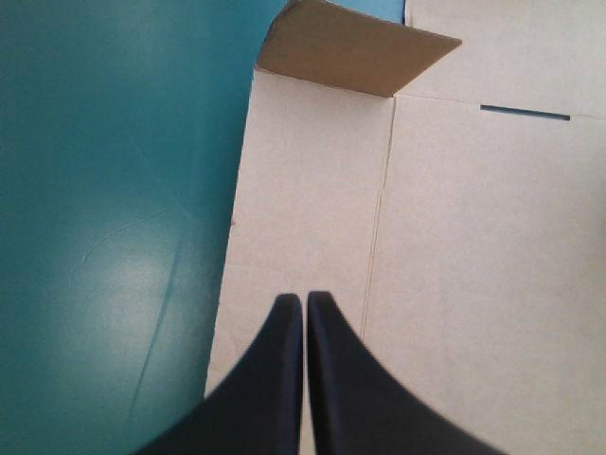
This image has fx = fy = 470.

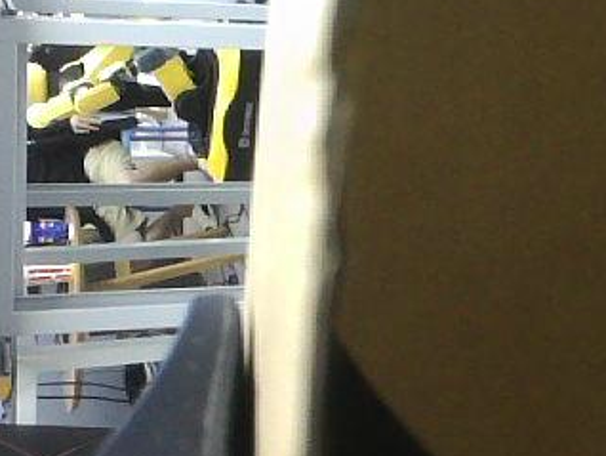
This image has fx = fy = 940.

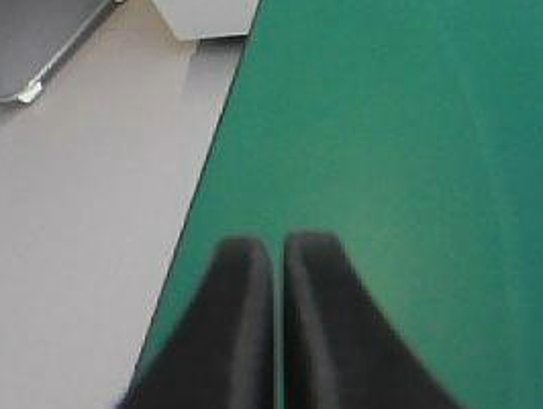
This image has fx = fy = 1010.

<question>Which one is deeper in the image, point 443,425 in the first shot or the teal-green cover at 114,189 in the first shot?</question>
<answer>teal-green cover at 114,189 in the first shot</answer>
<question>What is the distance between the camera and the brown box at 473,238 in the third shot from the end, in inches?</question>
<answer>12.3</answer>
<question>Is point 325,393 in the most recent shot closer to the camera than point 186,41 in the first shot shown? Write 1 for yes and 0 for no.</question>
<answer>1</answer>
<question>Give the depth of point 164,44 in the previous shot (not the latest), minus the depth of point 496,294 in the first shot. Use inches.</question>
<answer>55.8</answer>
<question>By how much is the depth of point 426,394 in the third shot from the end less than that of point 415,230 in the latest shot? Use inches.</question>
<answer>9.1</answer>
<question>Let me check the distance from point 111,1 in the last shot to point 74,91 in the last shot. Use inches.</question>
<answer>9.1</answer>
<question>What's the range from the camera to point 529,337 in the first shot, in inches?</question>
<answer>12.1</answer>
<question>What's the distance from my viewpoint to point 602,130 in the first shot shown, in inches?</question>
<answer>12.3</answer>
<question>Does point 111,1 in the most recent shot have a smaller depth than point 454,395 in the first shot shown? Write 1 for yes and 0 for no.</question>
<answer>0</answer>
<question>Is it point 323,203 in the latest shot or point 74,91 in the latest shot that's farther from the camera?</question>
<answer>point 74,91 in the latest shot</answer>
